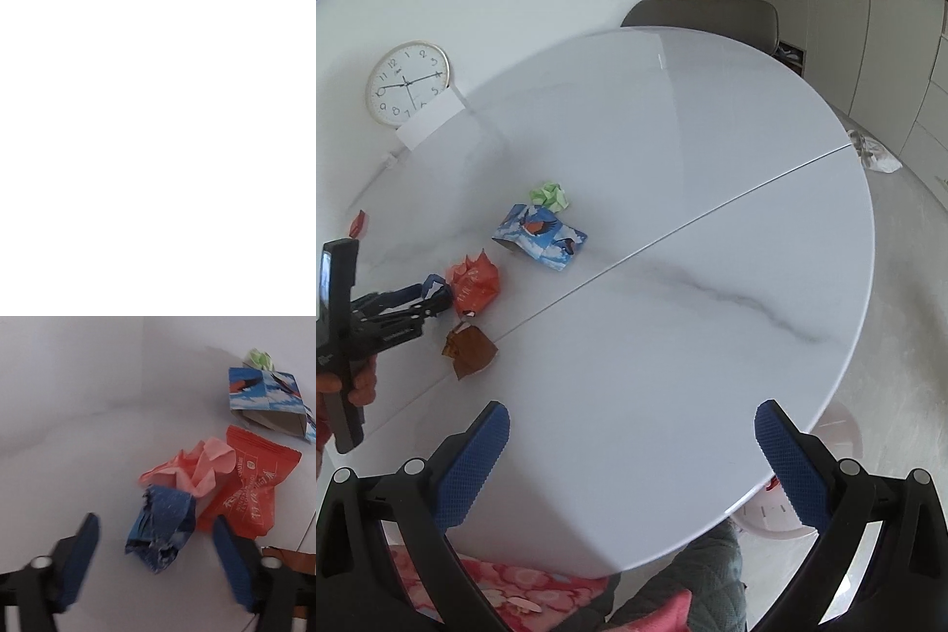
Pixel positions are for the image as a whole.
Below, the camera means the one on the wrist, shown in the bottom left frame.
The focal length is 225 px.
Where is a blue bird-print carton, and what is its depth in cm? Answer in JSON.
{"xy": [268, 399], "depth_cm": 15.1}
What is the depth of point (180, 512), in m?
0.108
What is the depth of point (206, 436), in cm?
16.8
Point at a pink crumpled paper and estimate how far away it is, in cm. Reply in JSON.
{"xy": [195, 465], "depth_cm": 13.5}
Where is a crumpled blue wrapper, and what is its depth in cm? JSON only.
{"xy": [159, 538], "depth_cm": 10.7}
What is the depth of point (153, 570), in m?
0.124
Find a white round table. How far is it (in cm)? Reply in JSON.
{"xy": [50, 410], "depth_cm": 16.9}
